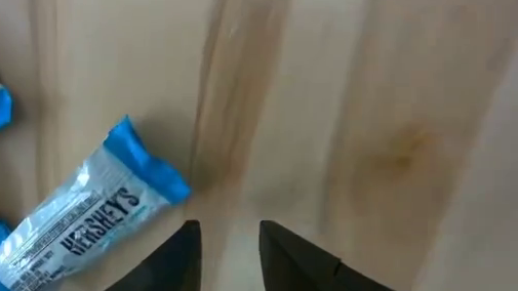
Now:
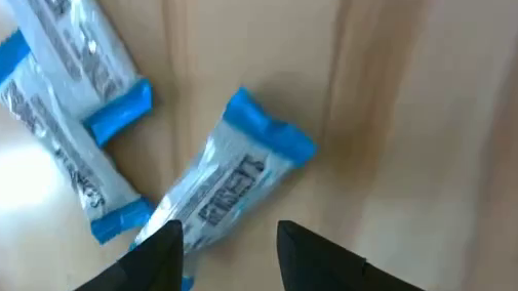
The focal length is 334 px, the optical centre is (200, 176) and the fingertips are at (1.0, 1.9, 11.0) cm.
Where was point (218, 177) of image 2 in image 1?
[89, 206]
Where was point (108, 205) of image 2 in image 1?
out of view
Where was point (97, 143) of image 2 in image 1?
out of view
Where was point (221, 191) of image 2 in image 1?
[90, 220]
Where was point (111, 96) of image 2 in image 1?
out of view
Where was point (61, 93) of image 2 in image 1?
out of view
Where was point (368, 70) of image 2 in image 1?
[230, 111]
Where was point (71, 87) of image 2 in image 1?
out of view
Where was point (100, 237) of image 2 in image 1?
out of view
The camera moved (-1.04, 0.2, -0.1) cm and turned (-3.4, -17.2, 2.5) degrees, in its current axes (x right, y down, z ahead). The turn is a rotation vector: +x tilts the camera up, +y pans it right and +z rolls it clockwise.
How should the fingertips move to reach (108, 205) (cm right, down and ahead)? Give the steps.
Same point in image 1: out of view, so can't triangulate
Depth ≈ 14.7 cm
Right of the camera = (x - centre x) × depth / focal length = (108 - 200) × 14.7 / 334 = -4.0 cm
Down from the camera = (y - centre y) × depth / focal length = (205 - 176) × 14.7 / 334 = 1.3 cm
From the fingertips = (right, down, depth) - fingertips = (-4.0, 1.3, 14.7) - (1.0, 1.9, 11.0) = (-5.0, -0.6, 3.7) cm
Between the fingers? no
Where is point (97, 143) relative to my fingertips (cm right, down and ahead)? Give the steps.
Same point in image 1: out of view, so can't triangulate
Depth ≈ 13.5 cm
Right of the camera = (x - centre x) × depth / focal length = (97 - 200) × 13.5 / 334 = -4.2 cm
Down from the camera = (y - centre y) × depth / focal length = (143 - 176) × 13.5 / 334 = -1.3 cm
From the fingertips = (right, down, depth) - fingertips = (-4.2, -1.3, 13.5) - (1.0, 1.9, 11.0) = (-5.2, -3.2, 2.5) cm
Between the fingers? no
